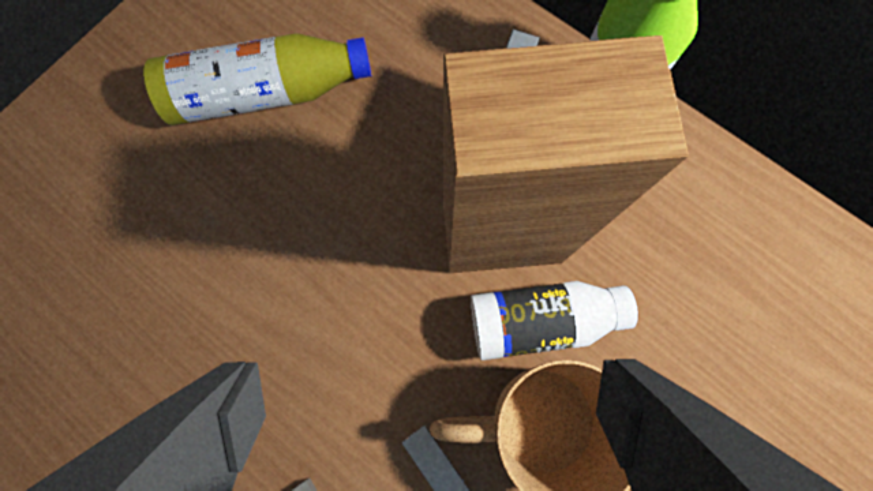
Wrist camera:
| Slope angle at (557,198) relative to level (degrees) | 90 |
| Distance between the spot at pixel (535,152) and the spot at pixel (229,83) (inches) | 11 |
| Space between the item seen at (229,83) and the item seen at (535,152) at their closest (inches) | 5 |
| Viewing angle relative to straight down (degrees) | 13 |
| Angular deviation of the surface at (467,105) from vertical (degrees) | 90 |
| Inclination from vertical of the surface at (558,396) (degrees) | 90 |
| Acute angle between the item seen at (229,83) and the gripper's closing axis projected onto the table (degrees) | 10 |
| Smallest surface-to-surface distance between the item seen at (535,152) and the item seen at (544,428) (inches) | 3 |
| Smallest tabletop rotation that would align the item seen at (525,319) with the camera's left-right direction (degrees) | 8 |
